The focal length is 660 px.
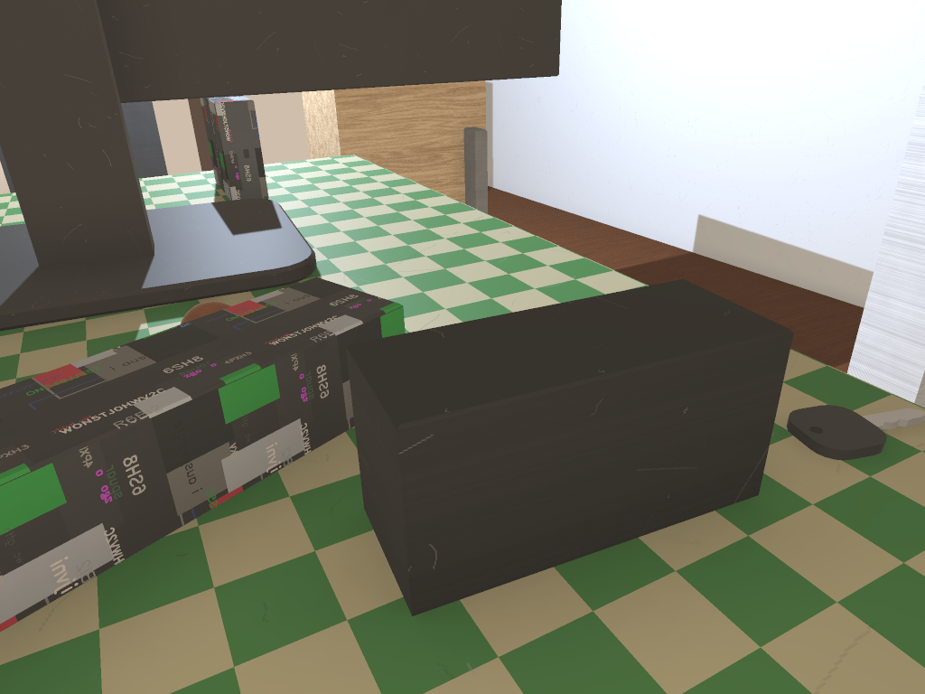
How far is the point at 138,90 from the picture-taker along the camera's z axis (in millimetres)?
354

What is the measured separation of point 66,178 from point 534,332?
287 millimetres

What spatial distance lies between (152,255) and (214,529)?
23.4 cm

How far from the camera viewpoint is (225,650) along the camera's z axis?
145 millimetres

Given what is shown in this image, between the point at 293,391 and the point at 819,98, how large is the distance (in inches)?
103.26

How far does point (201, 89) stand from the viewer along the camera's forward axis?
36.5cm

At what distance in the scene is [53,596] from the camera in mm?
158

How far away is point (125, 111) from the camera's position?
6.582ft

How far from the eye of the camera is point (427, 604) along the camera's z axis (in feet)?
0.50

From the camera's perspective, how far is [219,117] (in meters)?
0.48

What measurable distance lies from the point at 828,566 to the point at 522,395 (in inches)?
3.63

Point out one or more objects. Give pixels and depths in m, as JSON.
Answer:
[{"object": "block", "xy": [559, 431], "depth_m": 0.146}]

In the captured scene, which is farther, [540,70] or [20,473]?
[540,70]

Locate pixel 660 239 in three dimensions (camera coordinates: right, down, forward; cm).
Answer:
(92.4, -49.9, 309.3)

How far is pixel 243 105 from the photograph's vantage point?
48.4cm

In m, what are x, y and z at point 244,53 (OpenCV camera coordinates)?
(-0.120, -0.162, 0.367)

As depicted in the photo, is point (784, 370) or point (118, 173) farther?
point (118, 173)

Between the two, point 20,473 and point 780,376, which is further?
point 780,376
